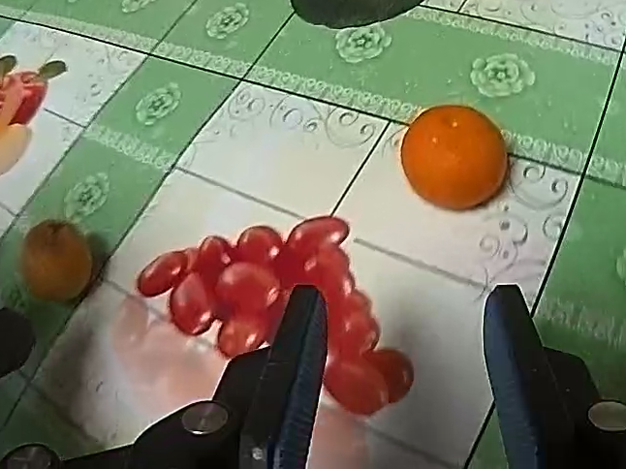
the mandarin at (452,149) width = 3 centimetres
the brownish round fruit at (53,259) z distance from camera = 17 centimetres
